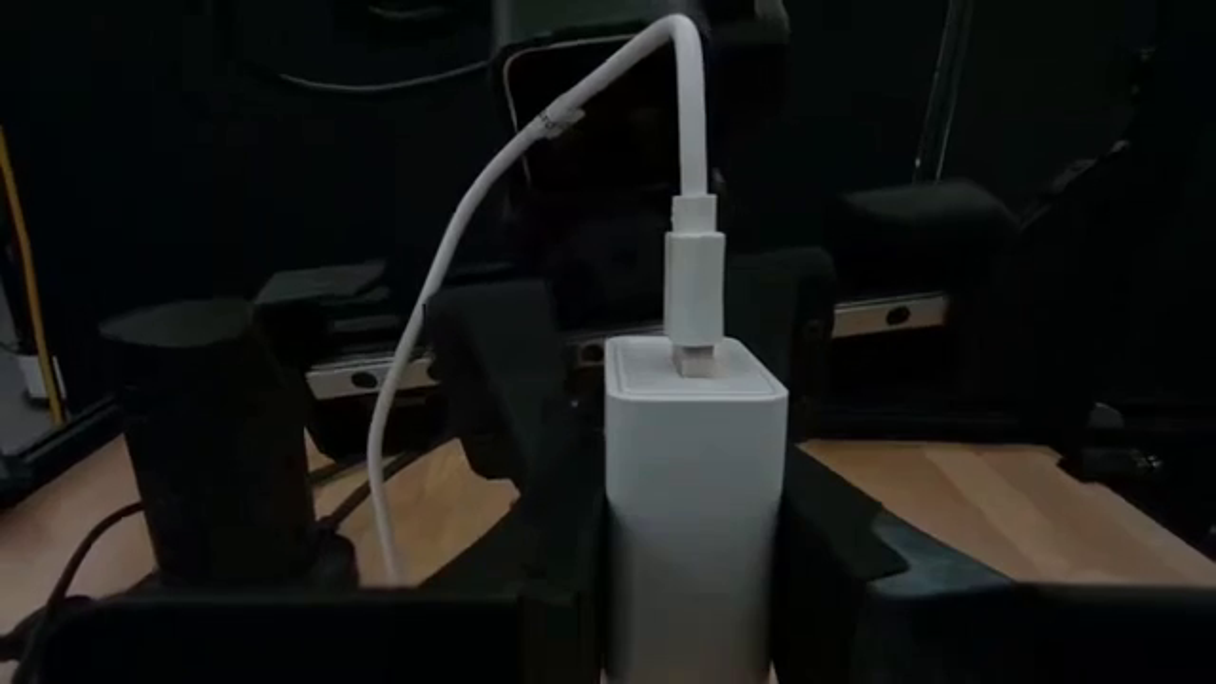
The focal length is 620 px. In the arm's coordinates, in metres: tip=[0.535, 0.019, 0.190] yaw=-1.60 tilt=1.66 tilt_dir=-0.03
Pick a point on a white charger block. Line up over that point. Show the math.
White charger block: at (694, 504)
Going straight down, the gripper lands at: (669, 455)
Error right in the picture ~ 0.000 m
Error up in the picture ~ -0.031 m
Picture right, in the arm's axes = (cos(yaw), sin(yaw)) = (cos(-1.60), sin(-1.60)) = (-0.029, -1.000)
Picture up, in the arm's axes = (-sin(yaw), cos(yaw)) = (1.000, -0.029)
Move = error right * picture right + error up * picture up = 0.000 * (-0.029, -1.000) + (-0.031) * (1.000, -0.029) = (-0.031, 0.001) m
New position = tip + move = (0.535, 0.019) + (-0.031, 0.001) = (0.504, 0.020) m
Length of the move = sqrt((-0.031)**2 + 0.001**2) = 0.031 m
Lined up before moving (within 0.02 m)? 0.031 >= 0.02, so no
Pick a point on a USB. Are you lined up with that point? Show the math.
USB: at (694, 285)
Going straight down, the gripper lands at: (669, 455)
Error right in the picture ~ 0.000 m
Error up in the picture ~ -0.018 m (measured parallel to the ground, though from here the point appears above the landing spot)
Picture right, in the arm's axes = (cos(yaw), sin(yaw)) = (cos(-1.60), sin(-1.60)) = (-0.029, -1.000)
Picture up, in the arm's axes = (-sin(yaw), cos(yaw)) = (1.000, -0.029)
Move = error right * picture right + error up * picture up = 0.000 * (-0.029, -1.000) + (-0.018) * (1.000, -0.029) = (-0.018, 0.001) m
New position = tip + move = (0.535, 0.019) + (-0.018, 0.001) = (0.517, 0.020) m
Length of the move = sqrt((-0.018)**2 + 0.001**2) = 0.018 m
Lined up (within 0.02 m)? 0.018 < 0.02, so yes
